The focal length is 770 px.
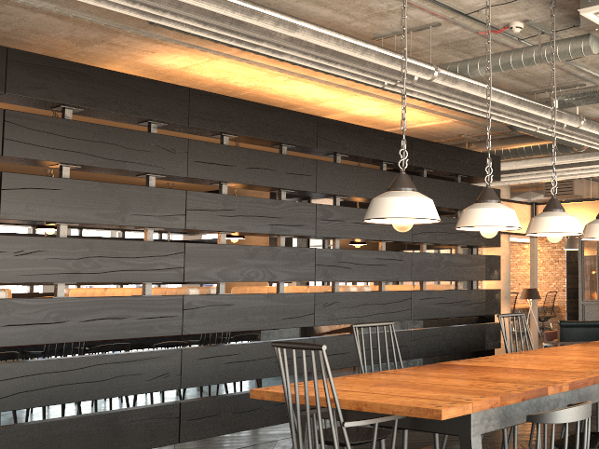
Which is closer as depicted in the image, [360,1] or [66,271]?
[360,1]

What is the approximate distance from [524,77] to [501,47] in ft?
3.04

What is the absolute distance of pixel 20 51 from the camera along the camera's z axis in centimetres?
557

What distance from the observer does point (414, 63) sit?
17.3 ft

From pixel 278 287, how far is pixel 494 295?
287 centimetres

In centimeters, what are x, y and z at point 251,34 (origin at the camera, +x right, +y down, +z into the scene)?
(-25, -109, 474)

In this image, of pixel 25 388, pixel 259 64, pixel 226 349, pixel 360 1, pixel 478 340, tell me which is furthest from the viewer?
pixel 478 340

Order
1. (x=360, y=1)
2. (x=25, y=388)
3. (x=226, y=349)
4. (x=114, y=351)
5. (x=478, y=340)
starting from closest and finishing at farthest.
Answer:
(x=360, y=1), (x=25, y=388), (x=114, y=351), (x=226, y=349), (x=478, y=340)

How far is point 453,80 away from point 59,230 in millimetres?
2798

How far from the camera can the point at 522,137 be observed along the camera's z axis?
28.9 feet

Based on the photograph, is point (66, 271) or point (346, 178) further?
point (346, 178)

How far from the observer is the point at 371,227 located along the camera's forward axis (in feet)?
24.3

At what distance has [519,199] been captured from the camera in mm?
14413

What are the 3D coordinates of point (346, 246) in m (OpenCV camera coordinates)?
(0.60, 0.28, 10.27)

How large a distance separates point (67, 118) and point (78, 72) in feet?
1.05

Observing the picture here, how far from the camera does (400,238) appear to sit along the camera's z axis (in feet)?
25.1

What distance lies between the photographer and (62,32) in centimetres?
635

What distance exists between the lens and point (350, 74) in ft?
18.3

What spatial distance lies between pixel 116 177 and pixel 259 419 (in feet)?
18.4

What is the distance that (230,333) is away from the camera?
6.48m

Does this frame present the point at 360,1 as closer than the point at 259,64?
Yes

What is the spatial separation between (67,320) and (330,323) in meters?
2.19

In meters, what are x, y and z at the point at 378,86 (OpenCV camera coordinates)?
(0.57, -1.02, 5.79)
